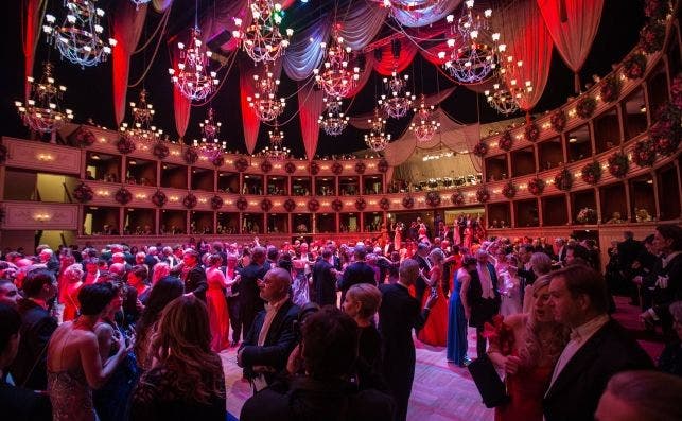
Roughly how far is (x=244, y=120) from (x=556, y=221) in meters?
16.0

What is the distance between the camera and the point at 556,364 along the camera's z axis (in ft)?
5.53

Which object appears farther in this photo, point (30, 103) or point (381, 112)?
point (381, 112)

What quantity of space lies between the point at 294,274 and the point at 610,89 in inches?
444

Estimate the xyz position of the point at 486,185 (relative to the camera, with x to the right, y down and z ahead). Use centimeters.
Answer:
(756, -133, 1809)

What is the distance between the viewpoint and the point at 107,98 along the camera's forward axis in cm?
1549

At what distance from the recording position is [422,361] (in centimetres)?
496

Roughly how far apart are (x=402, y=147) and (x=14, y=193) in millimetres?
19235

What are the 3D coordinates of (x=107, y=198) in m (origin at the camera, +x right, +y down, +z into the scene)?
(-10.56, -0.53, 15.73)

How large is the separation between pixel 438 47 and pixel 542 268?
11733 mm

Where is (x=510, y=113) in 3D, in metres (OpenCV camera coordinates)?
(8.89, -5.06, 18.20)

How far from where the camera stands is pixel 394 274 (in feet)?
20.7

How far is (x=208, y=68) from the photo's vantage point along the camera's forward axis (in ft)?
58.7

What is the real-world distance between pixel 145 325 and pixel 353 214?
22080 millimetres

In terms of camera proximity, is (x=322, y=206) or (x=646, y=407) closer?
(x=646, y=407)

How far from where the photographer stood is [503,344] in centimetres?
204

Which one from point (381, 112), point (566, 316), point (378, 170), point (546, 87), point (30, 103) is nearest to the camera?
point (566, 316)

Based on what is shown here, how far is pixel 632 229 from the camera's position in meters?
9.75

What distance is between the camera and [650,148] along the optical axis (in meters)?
7.44

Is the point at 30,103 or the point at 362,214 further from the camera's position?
the point at 362,214

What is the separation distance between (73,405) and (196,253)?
3.06 metres

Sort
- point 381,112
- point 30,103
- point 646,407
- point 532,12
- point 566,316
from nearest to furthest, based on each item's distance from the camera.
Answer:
1. point 646,407
2. point 566,316
3. point 30,103
4. point 532,12
5. point 381,112

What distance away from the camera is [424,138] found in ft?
44.2
